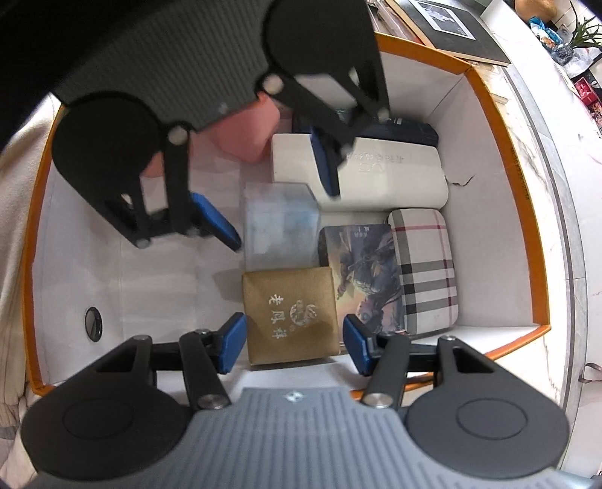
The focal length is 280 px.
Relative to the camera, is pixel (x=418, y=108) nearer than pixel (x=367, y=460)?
nope
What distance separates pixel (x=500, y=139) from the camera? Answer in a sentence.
Along the camera's viewing axis, pixel (x=500, y=139) is 149 mm out.
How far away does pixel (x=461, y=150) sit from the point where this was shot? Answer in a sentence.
The camera is separated from pixel (x=461, y=150) by 191 mm.
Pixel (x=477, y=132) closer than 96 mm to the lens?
nope
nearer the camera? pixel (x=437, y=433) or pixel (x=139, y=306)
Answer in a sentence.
Comparing how far pixel (x=437, y=433) and pixel (x=139, y=306) are from the camera, the nearer is pixel (x=437, y=433).
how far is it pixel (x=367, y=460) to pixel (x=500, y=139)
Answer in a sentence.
The distance from pixel (x=367, y=460) to pixel (x=500, y=139) is 206 mm.
